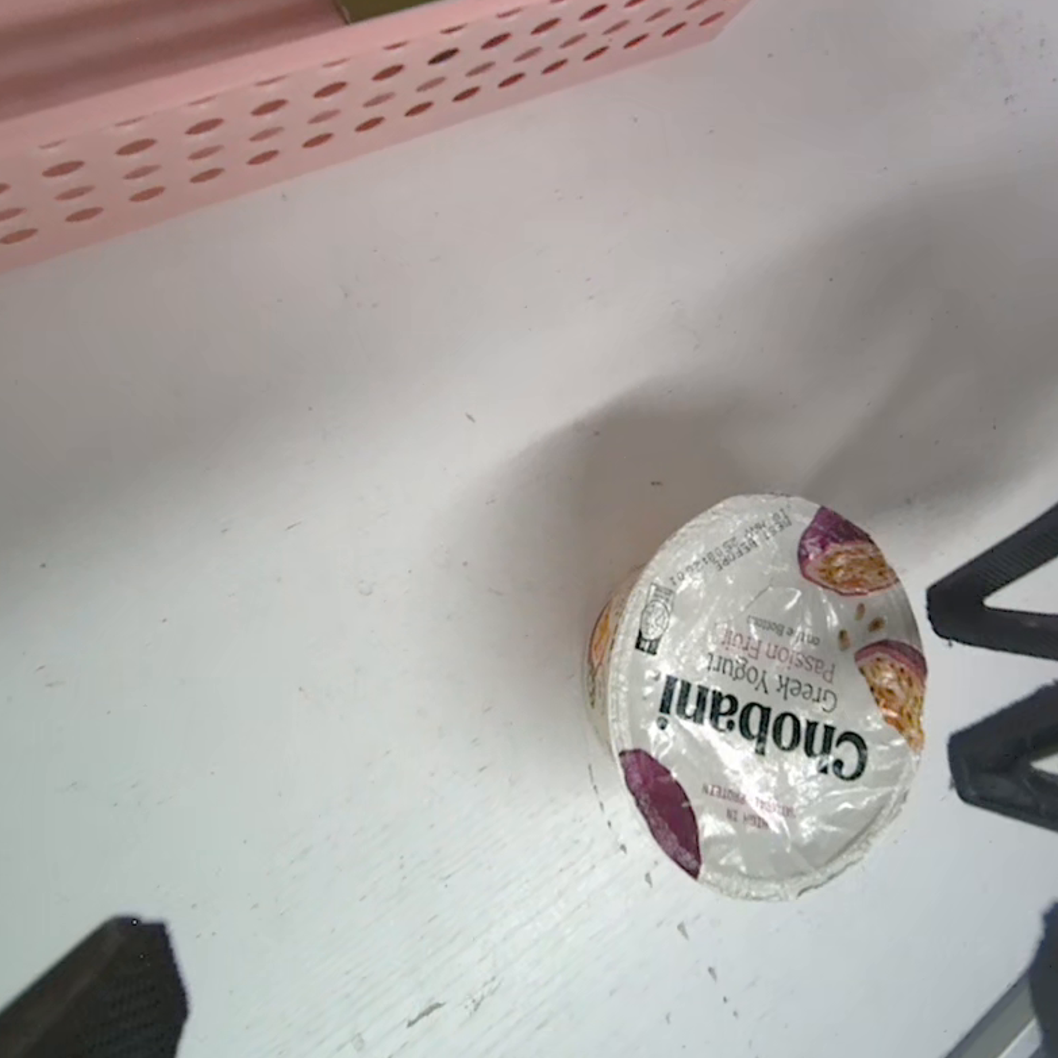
For the Chobani cup at [758, 656], the width is 8.6 centimetres.
